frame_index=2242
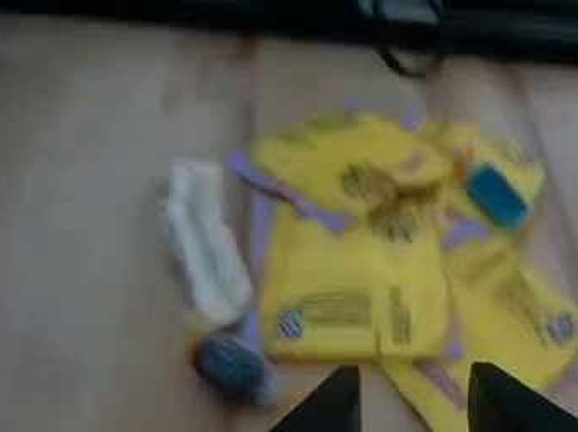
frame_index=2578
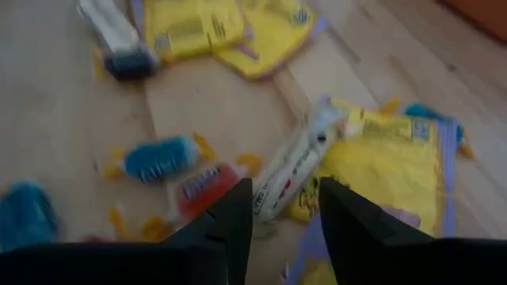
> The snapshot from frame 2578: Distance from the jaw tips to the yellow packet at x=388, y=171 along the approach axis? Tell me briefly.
Around 16 millimeters forward.
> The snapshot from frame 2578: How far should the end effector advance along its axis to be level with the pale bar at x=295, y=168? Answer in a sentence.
The pale bar at x=295, y=168 is 12 millimeters ahead.
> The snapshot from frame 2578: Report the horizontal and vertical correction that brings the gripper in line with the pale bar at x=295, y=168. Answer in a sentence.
That's 8 millimeters right and 3 millimeters up.
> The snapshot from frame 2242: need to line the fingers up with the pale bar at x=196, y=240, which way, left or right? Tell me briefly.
Left for the pale bar at x=196, y=240.
